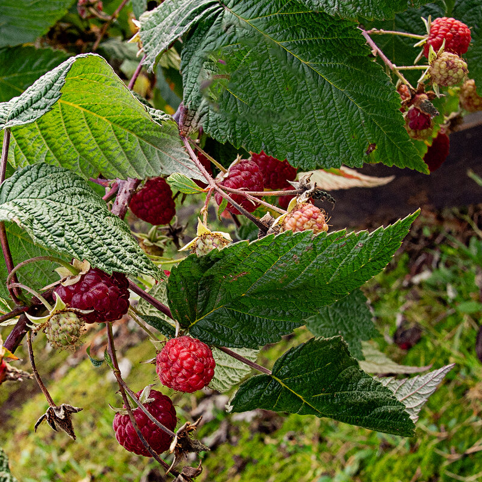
> How far away does the unripe green raspberry at <447, 70> sit from the point where this was shot? Round it.
roughly 0.26 metres
> Would the unripe green raspberry at <447, 70> make it through a 0.03 metres-wide passage? Yes or no?
yes
> Between the serrated leaf at <274, 282> and the unripe green raspberry at <447, 70>, what's the distance? Round it.
roughly 0.11 metres
